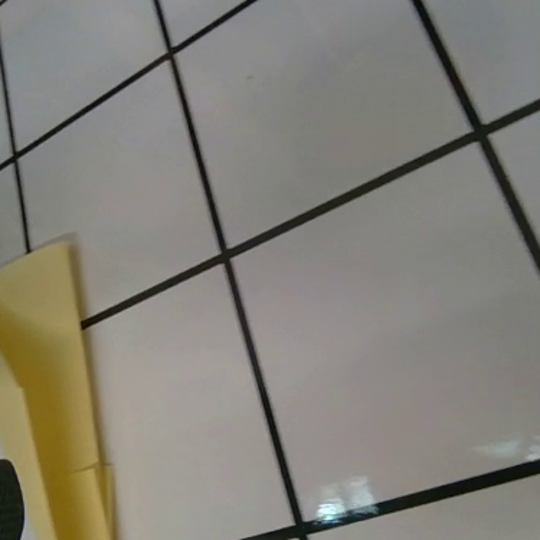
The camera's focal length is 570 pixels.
What direction, left or right, puts the gripper in line with the yellow paper @ (16, 316)? Tell me briefly. -> To grasp the yellow paper @ (16, 316), the jaws have to slide left.
how much further does the gripper need to advance to be level with the yellow paper @ (16, 316)
Roughly is fine. Tell me briefly. -> The axial distance from the jaws to the yellow paper @ (16, 316) is 6 inches.
